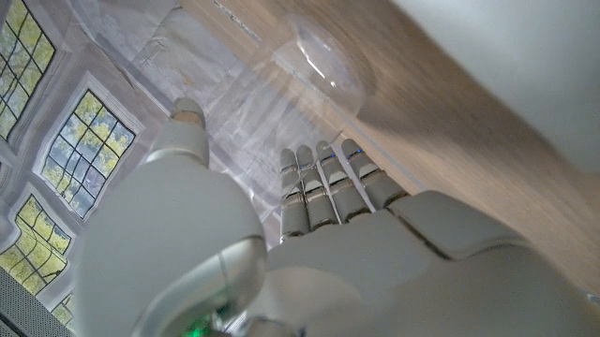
The extra depth of the spot at pixel (352, 35) over the spot at pixel (517, 45) is 6.1 cm.
The image puts the spot at pixel (222, 58) at a depth of 49.7 cm.
A straight line from the spot at pixel (141, 96) to the spot at pixel (517, 45) would be 64.8 cm long.
